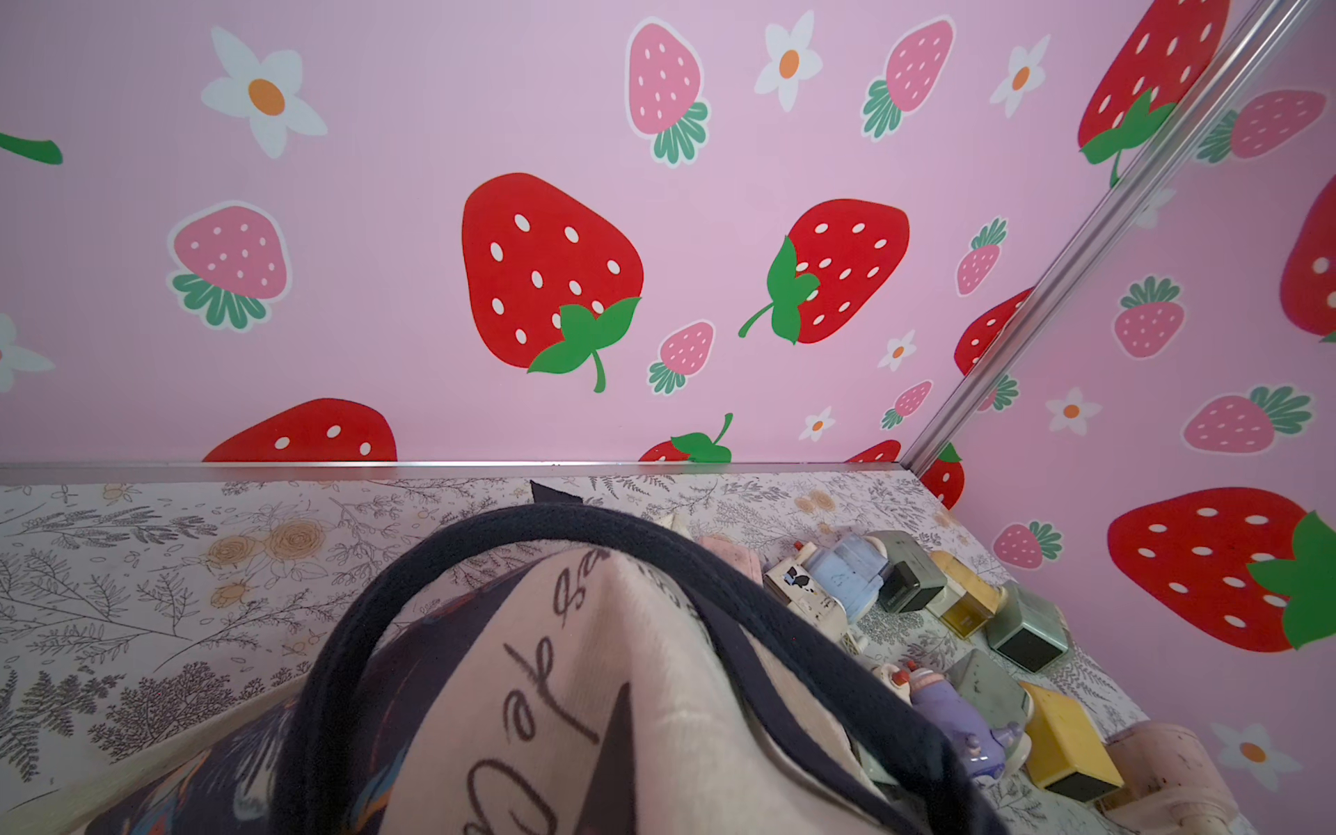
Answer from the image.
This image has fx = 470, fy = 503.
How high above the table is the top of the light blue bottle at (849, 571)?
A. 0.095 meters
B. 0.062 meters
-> B
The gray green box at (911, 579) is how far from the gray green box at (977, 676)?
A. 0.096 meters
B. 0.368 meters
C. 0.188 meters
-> A
